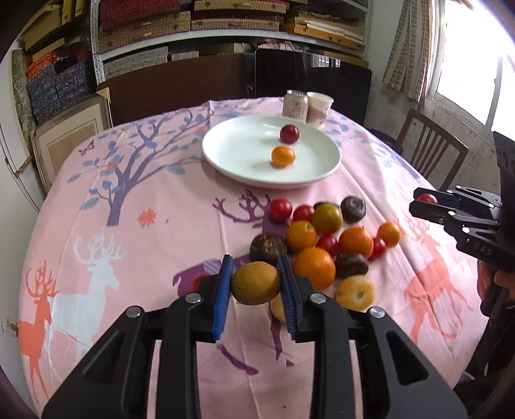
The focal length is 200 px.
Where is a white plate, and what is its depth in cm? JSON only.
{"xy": [240, 144], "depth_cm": 38.4}
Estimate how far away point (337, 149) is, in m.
0.34
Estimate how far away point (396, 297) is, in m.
0.18
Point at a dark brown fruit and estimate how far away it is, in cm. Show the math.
Pixel: (267, 246)
Endpoints: (250, 244), (286, 252)
Size in pixels = √((286 - 250)² + (252 - 244)²) = 37 px
True size ≈ 4.0 cm
Distance from the camera = focal length · true size / size in pixels = 200 · 4.0 / 37 = 21.6 cm
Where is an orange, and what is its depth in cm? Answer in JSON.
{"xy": [313, 264], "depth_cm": 17.9}
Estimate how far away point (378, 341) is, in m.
0.04
